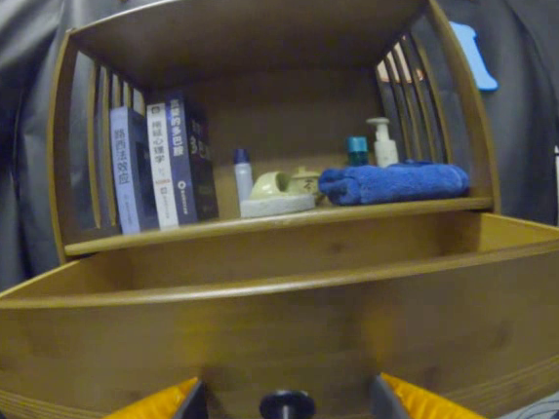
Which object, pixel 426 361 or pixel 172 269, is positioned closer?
pixel 426 361

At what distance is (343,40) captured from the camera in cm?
53.4

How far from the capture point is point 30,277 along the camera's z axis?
0.570 meters

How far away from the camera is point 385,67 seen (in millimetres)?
604

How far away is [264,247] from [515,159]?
80.4cm

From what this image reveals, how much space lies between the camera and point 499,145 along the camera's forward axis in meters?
0.734

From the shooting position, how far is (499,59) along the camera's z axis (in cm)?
72.8

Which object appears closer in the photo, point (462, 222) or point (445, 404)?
point (445, 404)

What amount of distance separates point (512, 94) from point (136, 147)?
3.361 ft

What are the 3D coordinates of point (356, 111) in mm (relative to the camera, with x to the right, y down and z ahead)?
(171, -263, 687)

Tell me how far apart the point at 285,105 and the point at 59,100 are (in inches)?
18.73

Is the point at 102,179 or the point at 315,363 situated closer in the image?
the point at 315,363

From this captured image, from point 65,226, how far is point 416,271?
38.1 cm

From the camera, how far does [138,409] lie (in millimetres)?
92

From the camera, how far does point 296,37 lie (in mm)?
517

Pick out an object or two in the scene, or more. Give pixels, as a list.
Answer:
- drawer knob (286,408)

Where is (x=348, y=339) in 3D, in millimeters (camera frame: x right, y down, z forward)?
(31, 65, 128)

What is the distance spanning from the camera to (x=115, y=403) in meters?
0.130
